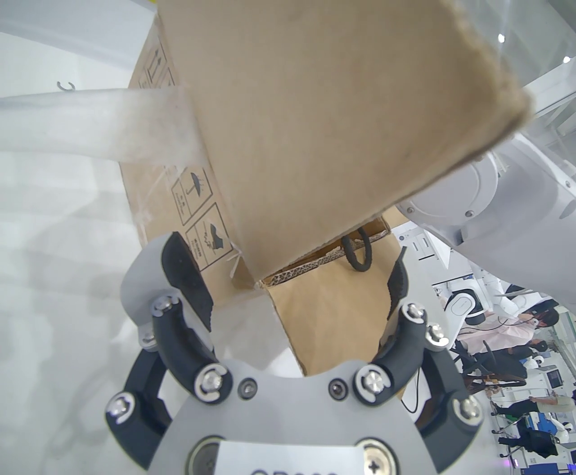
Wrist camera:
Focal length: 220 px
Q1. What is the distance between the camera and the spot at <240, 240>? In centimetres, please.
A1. I'd estimate 11.8 cm.

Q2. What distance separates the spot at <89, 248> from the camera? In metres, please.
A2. 0.196 m, roughly.

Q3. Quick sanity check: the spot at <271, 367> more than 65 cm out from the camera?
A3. No

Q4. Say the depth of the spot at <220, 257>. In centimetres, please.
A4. The depth is 13.3 cm.

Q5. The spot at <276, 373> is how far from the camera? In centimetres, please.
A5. 28.6 cm, roughly.

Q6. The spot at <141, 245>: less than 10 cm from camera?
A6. No

